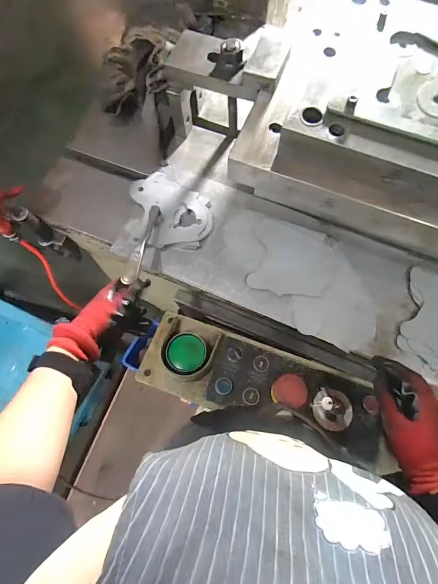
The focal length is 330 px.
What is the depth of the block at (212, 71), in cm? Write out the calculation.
Endpoints: (171, 50), (282, 72)
Physical size ~ 17.5 cm
Size in pixels = sqrt((282 - 171)**2 + (72 - 50)**2) = 113 px
Depth = focal length * physical size / size in pixels = 330 * 17.5 / 113 = 51.1 cm
